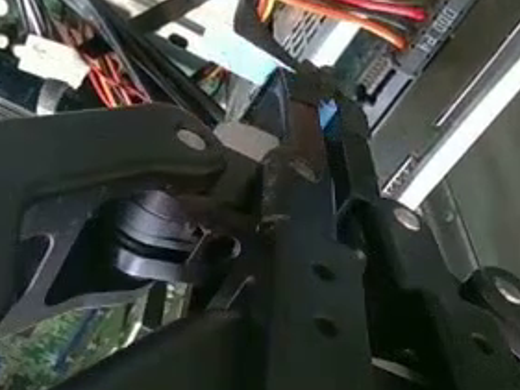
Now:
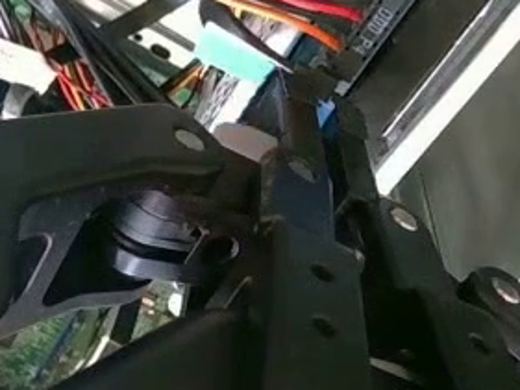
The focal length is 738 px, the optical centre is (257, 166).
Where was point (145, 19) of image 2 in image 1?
[169, 13]
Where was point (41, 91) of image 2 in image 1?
[75, 85]
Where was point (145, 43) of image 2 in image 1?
[164, 34]
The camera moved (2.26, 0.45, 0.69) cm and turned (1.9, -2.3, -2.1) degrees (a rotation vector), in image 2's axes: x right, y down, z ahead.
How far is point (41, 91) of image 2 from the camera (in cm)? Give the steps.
Same point in image 1: (75, 85)
Lens distortion: small
With the camera's turn undone = (75, 85) rotated by (-1.9, 2.3, 2.1) degrees = (109, 104)
Parallax in x = 109 - 41 = 68 px
Pixels from centre = 109 - 257 = -148 px
Depth = (focal length * move right - pixels from centre * move ahead) / parallax = (738 * 2.26 - (-148) * 0.69) / 68 = (1667.88 - (-102.12)) / 68 = 1770 / 68 = 26.0 cm
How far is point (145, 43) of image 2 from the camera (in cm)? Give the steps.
Same point in image 1: (164, 34)
Lens distortion: small
With the camera's turn undone = (164, 34) rotated by (-1.9, 2.3, 2.1) degrees = (199, 57)
Parallax in x = 199 - 145 = 54 px
Pixels from centre = 199 - 257 = -58 px
Depth = (focal length * move right - pixels from centre * move ahead) / parallax = (738 * 2.26 - (-58) * 0.69) / 54 = (1667.88 - (-40.02)) / 54 = 1707.9 / 54 = 31.6 cm
